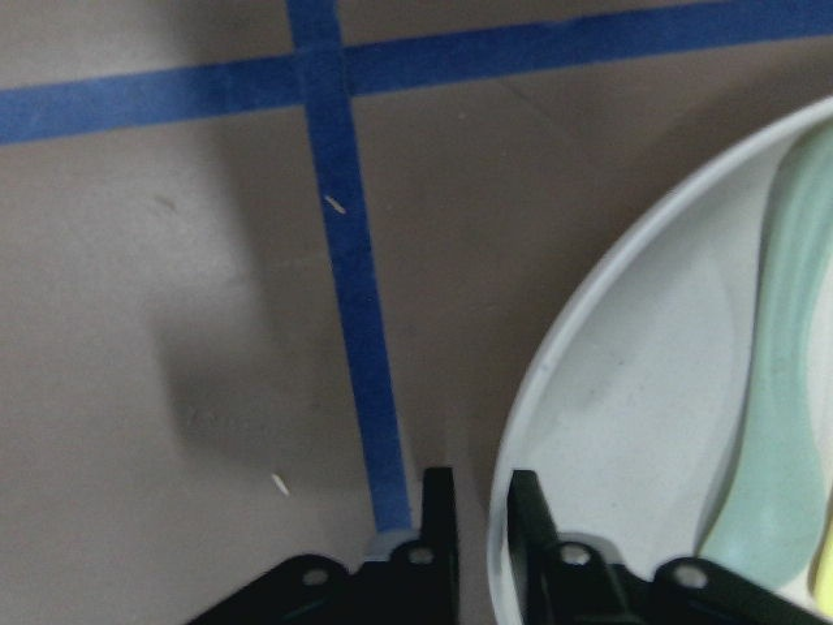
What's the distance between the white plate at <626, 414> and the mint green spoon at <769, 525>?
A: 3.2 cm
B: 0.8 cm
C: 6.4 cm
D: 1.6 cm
C: 6.4 cm
